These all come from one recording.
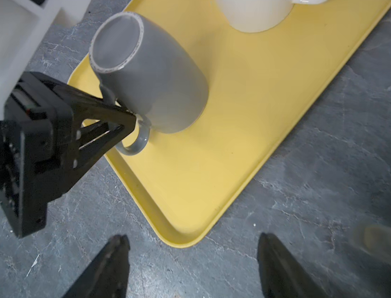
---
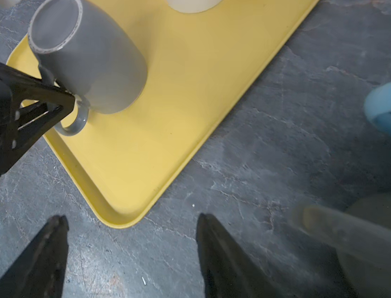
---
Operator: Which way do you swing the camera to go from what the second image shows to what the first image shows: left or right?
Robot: left
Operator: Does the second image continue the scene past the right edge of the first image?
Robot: yes
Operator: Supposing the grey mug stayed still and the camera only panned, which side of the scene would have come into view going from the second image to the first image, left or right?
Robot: left
